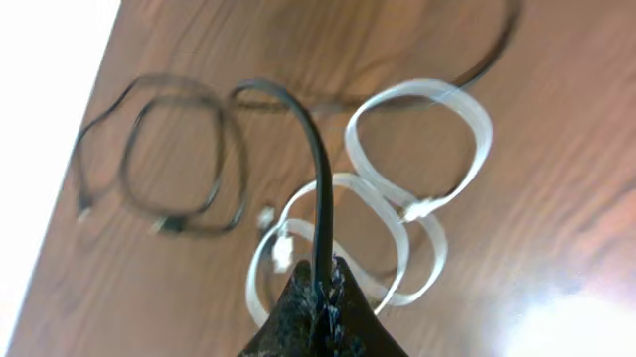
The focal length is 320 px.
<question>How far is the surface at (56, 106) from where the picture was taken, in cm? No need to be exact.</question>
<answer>About 39 centimeters.</answer>
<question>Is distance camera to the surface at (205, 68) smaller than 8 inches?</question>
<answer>No.</answer>
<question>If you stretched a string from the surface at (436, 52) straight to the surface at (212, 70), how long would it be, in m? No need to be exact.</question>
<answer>About 0.22 meters.</answer>
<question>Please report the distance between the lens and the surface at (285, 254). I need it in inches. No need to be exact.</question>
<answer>About 12 inches.</answer>
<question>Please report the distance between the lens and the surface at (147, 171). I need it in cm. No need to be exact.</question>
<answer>About 38 centimeters.</answer>
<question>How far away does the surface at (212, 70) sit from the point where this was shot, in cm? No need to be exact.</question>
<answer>About 34 centimeters.</answer>
